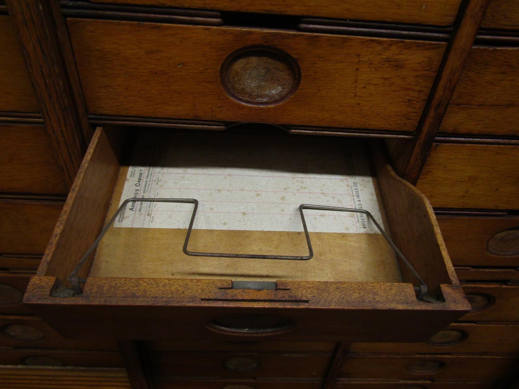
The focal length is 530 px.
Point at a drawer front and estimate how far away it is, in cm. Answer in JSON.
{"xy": [252, 75], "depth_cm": 38.9}
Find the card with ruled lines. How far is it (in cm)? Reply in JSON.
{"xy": [249, 182], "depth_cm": 47.1}
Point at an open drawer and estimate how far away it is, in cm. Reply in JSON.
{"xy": [248, 231], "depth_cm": 43.5}
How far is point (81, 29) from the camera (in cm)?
36.4
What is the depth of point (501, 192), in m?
0.46
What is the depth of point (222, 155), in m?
0.49
